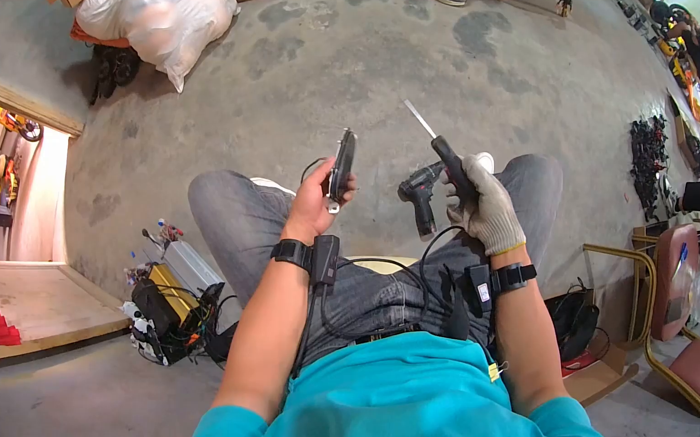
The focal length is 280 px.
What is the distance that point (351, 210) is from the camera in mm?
850

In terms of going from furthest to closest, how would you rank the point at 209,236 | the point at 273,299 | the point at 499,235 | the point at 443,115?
the point at 443,115 > the point at 209,236 > the point at 499,235 > the point at 273,299

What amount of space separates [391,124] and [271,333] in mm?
737

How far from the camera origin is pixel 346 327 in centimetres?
35.5

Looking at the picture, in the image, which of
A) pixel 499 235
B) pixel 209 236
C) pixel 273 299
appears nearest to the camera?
pixel 273 299

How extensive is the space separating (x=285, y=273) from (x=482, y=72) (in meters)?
0.911

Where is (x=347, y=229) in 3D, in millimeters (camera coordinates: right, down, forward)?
(-8, 32, 842)

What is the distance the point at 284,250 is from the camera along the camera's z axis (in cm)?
37.7

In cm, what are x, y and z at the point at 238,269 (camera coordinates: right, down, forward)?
(-16.5, 7.7, 38.9)

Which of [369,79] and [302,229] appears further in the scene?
[369,79]

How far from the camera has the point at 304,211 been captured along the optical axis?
1.326 ft

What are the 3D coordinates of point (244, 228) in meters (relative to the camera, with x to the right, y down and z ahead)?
(-0.157, 0.016, 0.398)

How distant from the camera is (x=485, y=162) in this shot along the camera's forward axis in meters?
0.778

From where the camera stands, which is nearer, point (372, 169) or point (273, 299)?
point (273, 299)

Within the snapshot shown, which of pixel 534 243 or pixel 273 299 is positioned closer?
pixel 273 299

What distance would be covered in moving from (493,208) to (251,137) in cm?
77.0

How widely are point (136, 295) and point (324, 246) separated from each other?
695mm

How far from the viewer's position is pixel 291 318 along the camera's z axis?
0.330 metres

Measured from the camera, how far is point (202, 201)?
15.98 inches

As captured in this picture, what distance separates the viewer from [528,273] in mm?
333

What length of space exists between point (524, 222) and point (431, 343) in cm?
24.9

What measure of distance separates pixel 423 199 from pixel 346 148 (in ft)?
1.431

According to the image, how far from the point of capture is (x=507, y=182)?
17.08 inches
